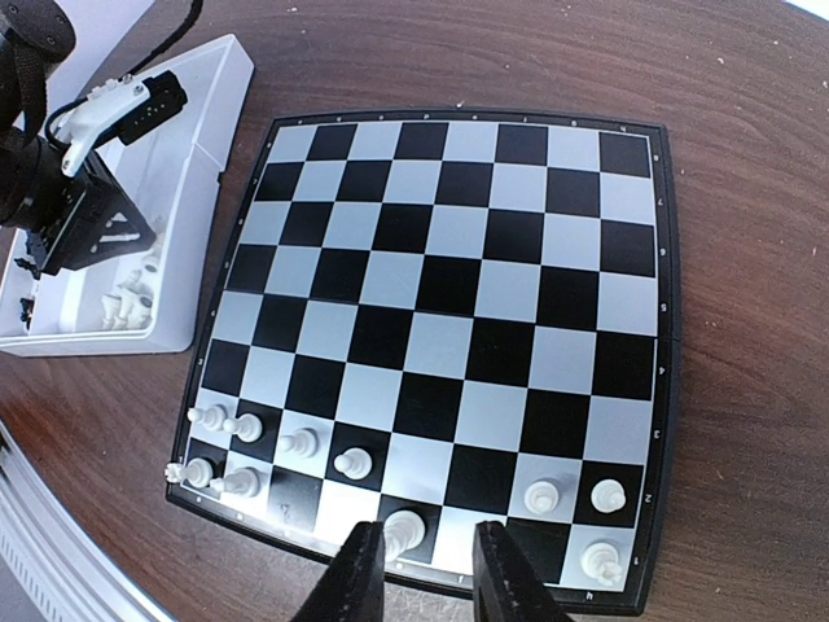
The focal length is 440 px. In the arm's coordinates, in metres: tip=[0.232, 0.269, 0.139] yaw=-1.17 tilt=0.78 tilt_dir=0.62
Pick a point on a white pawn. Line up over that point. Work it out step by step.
White pawn: at (355, 463)
Going straight down, the gripper lands at: (478, 498)
Offset right in the image ≈ -0.058 m
Offset up in the image ≈ 0.018 m
Image right, in the arm's axes = (cos(yaw), sin(yaw)) = (cos(-1.17), sin(-1.17)) = (0.390, -0.921)
Image up, in the arm's axes = (-sin(yaw), cos(yaw)) = (0.921, 0.390)
Move = offset right × image right + offset up × image up = -0.058 × (0.390, -0.921) + 0.018 × (0.921, 0.390) = (-0.006, 0.060) m
Goal = tip + move = (0.232, 0.269) + (-0.006, 0.060) = (0.226, 0.329) m
Distance to move = √((-0.006)² + 0.060²) = 0.060 m
Lined up before moving (within 0.02 m)? 0.060 ≥ 0.02, so no
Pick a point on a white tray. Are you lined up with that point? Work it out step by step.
White tray: at (169, 171)
Going straight down, the gripper lands at: (478, 498)
Offset right in the image ≈ -0.253 m
Offset up in the image ≈ 0.246 m
Image right, in the arm's axes = (cos(yaw), sin(yaw)) = (cos(-1.17), sin(-1.17)) = (0.390, -0.921)
Image up, in the arm's axes = (-sin(yaw), cos(yaw)) = (0.921, 0.390)
Move = offset right × image right + offset up × image up = -0.253 × (0.390, -0.921) + 0.246 × (0.921, 0.390) = (0.128, 0.329) m
Goal = tip + move = (0.232, 0.269) + (0.128, 0.329) = (0.360, 0.598) m
Distance to move = √(0.128² + 0.329²) = 0.353 m
Lined up (within 0.02 m)? 0.353 ≥ 0.02, so no
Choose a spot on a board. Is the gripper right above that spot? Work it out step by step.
Board: at (447, 294)
Going straight down, the gripper lands at: (478, 498)
Offset right in the image ≈ -0.012 m
Offset up in the image ≈ 0.104 m
Image right, in the arm's axes = (cos(yaw), sin(yaw)) = (cos(-1.17), sin(-1.17)) = (0.390, -0.921)
Image up, in the arm's axes = (-sin(yaw), cos(yaw)) = (0.921, 0.390)
Move = offset right × image right + offset up × image up = -0.012 × (0.390, -0.921) + 0.104 × (0.921, 0.390) = (0.091, 0.052) m
Goal = tip + move = (0.232, 0.269) + (0.091, 0.052) = (0.323, 0.321) m
Distance to move = √(0.091² + 0.052²) = 0.105 m
Lined up (within 0.02 m)? 0.105 ≥ 0.02, so no
